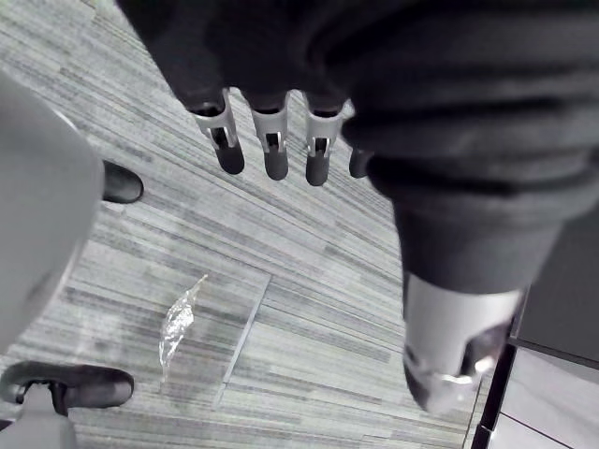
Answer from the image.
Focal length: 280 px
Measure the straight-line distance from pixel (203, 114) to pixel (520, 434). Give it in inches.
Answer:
I get 49.7 inches.
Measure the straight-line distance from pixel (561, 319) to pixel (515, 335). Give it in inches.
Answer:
I get 3.9 inches.
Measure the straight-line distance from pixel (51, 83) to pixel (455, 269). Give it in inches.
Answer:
I get 25.0 inches.
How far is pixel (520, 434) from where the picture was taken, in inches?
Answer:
It's roughly 34.9 inches from the lens.
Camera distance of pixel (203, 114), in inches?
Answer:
Pixel (203, 114) sits about 4.9 inches away.
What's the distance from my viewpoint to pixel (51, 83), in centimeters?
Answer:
About 44.8 centimeters.
